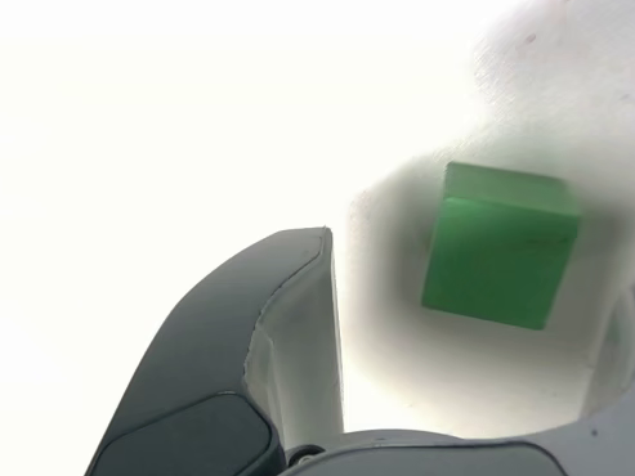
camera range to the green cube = 148 mm
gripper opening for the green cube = 40 mm
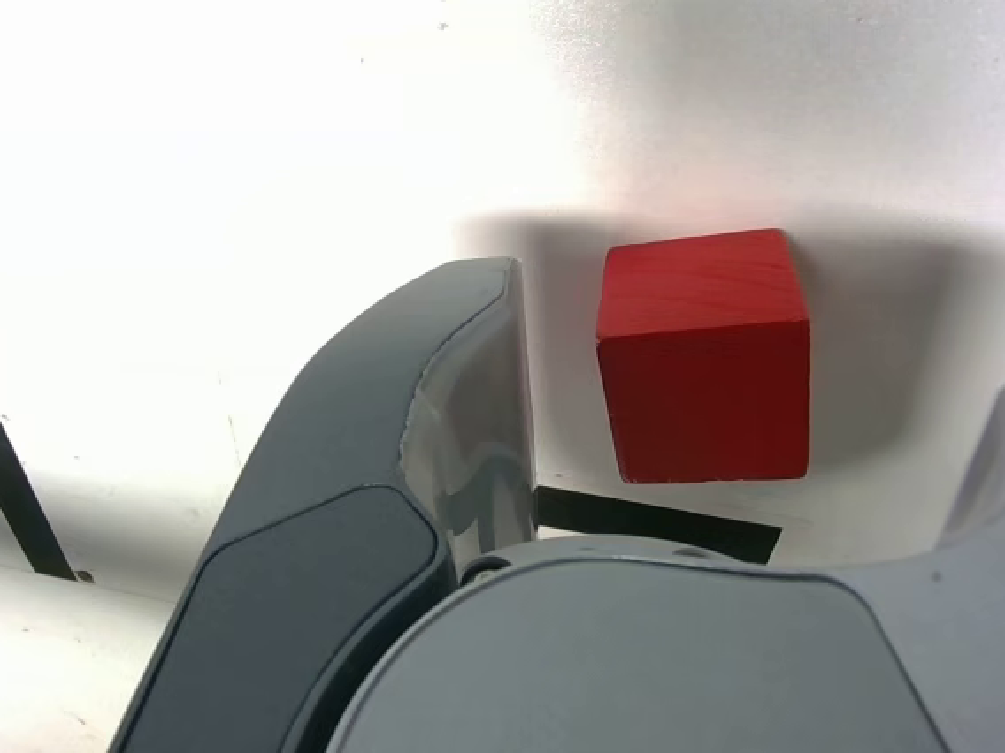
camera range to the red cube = 129 mm
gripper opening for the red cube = 39 mm
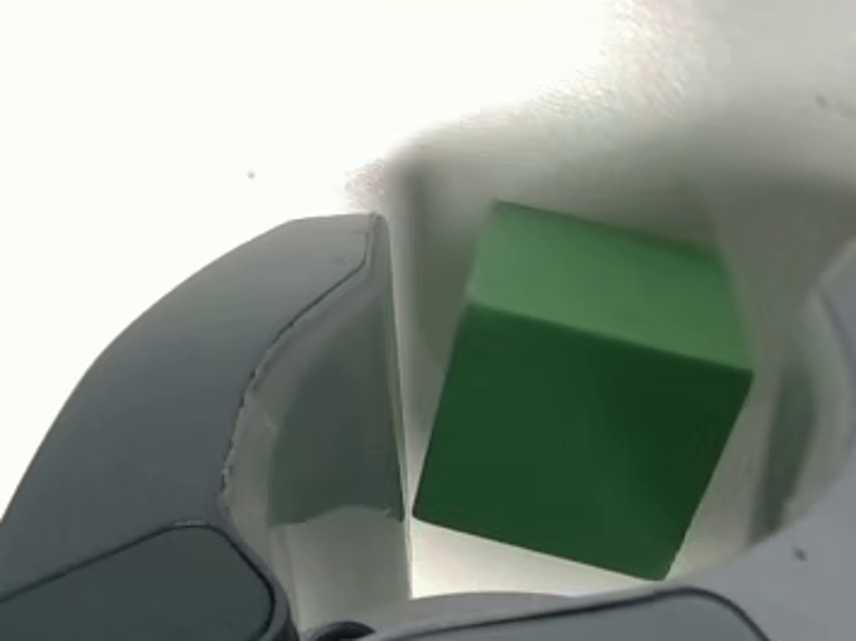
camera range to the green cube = 121 mm
